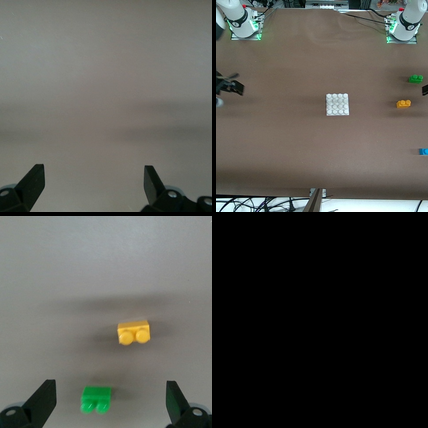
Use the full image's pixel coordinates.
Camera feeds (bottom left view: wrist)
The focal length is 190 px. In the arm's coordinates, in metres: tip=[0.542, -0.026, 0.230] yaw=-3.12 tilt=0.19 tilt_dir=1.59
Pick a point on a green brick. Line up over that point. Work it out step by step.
Green brick: at (96, 399)
Going straight down, the gripper lands at: (118, 312)
Error right in the image ≈ -0.052 m
Error up in the image ≈ -0.185 m
Image right, in the arm's axes = (cos(yaw), sin(yaw)) = (cos(-3.12), sin(-3.12)) = (-1.000, -0.022)
Image up, in the arm's axes = (-sin(yaw), cos(yaw)) = (0.022, -1.000)
Move = error right * image right + error up * image up = -0.052 * (-1.000, -0.022) + (-0.185) * (0.022, -1.000) = (0.048, 0.186) m
New position = tip + move = (0.542, -0.026) + (0.048, 0.186) = (0.590, 0.160) m
Length of the move = sqrt(0.048^2 + 0.186^2) = 0.192 m
Lined up before the move (within 0.02 m)? 0.192 >= 0.02, so no
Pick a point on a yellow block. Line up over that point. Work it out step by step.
Yellow block: at (134, 333)
Going straight down, the gripper lands at: (118, 312)
Error right in the image ≈ 0.031 m
Error up in the image ≈ -0.034 m
Image right, in the arm's axes = (cos(yaw), sin(yaw)) = (cos(-3.12), sin(-3.12)) = (-1.000, -0.022)
Image up, in the arm's axes = (-sin(yaw), cos(yaw)) = (0.022, -1.000)
Move = error right * image right + error up * image up = 0.031 * (-1.000, -0.022) + (-0.034) * (0.022, -1.000) = (-0.032, 0.033) m
New position = tip + move = (0.542, -0.026) + (-0.032, 0.033) = (0.510, 0.007) m
Length of the move = sqrt((-0.032)^2 + 0.033^2) = 0.046 m
Lined up before the move (within 0.02 m)? 0.046 >= 0.02, so no
